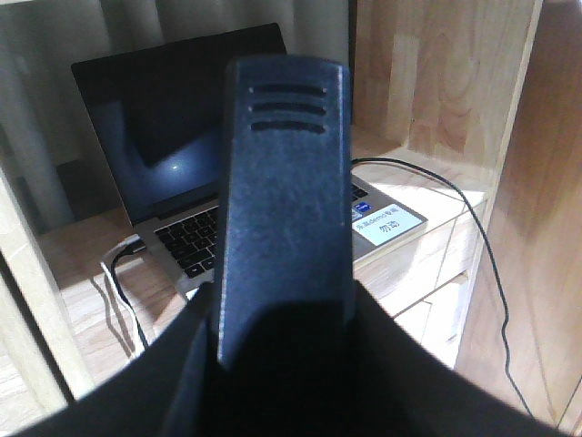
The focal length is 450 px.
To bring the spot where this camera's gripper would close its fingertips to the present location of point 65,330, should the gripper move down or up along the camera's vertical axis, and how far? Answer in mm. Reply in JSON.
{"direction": "down", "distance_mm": 73}

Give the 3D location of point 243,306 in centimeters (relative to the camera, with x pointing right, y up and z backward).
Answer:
(-0.7, -2.3, -9.8)

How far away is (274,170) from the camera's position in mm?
103

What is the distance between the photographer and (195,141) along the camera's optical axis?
0.636m

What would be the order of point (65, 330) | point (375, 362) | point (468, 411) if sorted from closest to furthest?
point (468, 411)
point (375, 362)
point (65, 330)

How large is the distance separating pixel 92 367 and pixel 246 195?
0.410m

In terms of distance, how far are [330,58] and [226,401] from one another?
83.3 centimetres

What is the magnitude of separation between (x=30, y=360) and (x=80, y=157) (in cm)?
40.8

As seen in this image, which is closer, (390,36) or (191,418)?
(191,418)

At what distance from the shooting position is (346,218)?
10.3cm

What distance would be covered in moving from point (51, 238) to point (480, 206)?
0.609 m

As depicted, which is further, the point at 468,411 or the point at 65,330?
the point at 65,330

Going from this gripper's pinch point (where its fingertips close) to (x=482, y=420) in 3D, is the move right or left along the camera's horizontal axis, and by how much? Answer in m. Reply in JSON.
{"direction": "right", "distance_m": 0.029}

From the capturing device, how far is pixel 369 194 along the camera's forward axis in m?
0.632

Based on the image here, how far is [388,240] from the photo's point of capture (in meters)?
0.550

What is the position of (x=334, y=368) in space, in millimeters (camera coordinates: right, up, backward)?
(12, -36, -96)

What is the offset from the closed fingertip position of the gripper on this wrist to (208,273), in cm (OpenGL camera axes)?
(-7.9, -5.3, -39.0)

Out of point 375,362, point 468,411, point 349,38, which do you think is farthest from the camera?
point 349,38

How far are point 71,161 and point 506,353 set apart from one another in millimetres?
837

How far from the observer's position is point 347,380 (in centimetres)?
9.7

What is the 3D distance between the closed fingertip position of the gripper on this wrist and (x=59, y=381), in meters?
0.337

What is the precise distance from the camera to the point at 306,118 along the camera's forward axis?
0.346ft

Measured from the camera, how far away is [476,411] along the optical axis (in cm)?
6.6

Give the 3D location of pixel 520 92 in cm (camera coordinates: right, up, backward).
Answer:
(31.4, 14.1, -57.8)

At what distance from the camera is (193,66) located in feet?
2.082

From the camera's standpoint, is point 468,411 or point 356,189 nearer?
point 468,411

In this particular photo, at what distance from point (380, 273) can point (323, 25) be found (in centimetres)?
49.1
